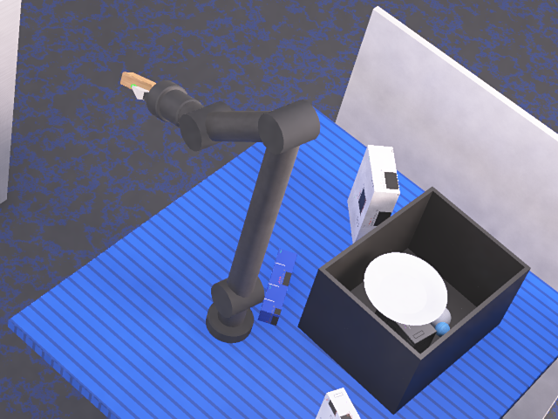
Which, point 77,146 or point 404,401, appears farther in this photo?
point 77,146

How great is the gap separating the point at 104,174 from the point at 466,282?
5.017 feet

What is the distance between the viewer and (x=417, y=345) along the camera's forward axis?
3.031 m

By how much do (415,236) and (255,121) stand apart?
0.802 m

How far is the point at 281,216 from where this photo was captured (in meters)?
3.279

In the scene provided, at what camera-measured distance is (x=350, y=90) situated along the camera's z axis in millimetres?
3726

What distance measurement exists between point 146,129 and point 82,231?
0.497 meters

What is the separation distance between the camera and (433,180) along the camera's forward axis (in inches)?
145.21

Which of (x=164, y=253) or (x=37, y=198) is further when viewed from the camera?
(x=37, y=198)

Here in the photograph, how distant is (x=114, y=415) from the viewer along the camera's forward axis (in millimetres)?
2830

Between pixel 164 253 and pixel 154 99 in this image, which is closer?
pixel 154 99

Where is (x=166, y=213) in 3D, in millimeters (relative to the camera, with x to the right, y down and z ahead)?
(-270, 9, 3212)

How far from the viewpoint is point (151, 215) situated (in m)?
4.242

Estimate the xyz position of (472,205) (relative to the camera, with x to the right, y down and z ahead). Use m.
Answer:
(0.524, -0.011, 3.640)

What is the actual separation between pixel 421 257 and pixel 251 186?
45.4 centimetres

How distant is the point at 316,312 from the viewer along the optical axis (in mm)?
2993

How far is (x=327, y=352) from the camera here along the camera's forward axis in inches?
119.54
